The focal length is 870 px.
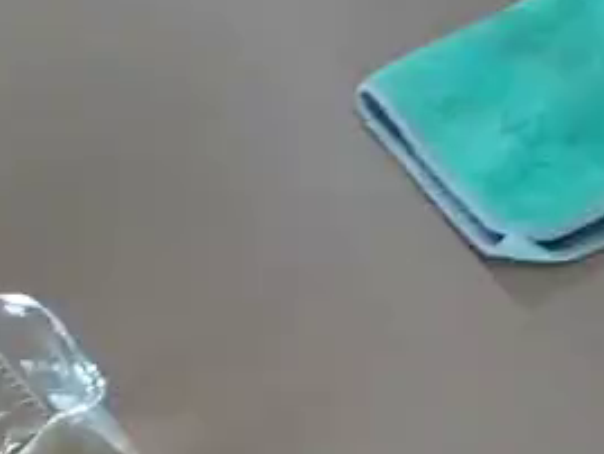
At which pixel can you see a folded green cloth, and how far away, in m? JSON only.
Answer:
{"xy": [598, 97], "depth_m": 0.324}

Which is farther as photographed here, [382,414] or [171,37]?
[171,37]

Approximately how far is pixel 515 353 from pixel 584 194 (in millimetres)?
65

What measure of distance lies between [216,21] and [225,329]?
17.5 centimetres

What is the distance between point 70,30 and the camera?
17.12 inches

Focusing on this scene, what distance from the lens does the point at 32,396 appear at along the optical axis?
27.4 centimetres

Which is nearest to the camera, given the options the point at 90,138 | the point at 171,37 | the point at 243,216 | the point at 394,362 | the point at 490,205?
the point at 394,362

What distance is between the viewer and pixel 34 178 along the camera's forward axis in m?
0.373

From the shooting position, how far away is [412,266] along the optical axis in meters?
0.311

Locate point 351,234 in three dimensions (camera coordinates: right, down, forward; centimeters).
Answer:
(1.9, 0.3, 32.5)

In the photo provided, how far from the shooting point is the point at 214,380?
11.69 inches

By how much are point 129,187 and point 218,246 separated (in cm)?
5.3

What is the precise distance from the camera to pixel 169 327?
0.314 meters

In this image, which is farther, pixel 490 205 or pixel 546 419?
pixel 490 205

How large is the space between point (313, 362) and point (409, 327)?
35 millimetres

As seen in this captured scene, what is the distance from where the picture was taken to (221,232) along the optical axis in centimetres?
33.7

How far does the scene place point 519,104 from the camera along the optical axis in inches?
13.02

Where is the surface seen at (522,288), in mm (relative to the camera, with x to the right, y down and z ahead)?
(76, 21, 297)
